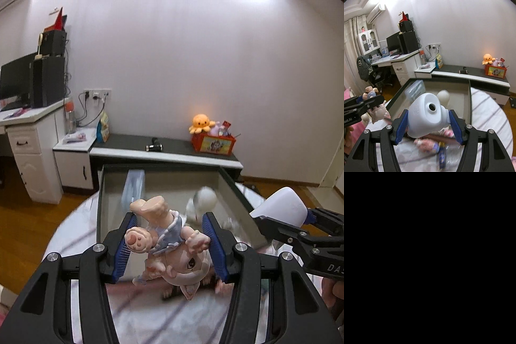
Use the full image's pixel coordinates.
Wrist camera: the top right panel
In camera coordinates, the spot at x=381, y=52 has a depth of 1.960 m.
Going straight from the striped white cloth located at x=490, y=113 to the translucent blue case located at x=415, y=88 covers 0.305 m.
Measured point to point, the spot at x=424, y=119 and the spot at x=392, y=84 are 2.027 m apart.
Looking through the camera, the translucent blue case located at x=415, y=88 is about 0.326 m away.
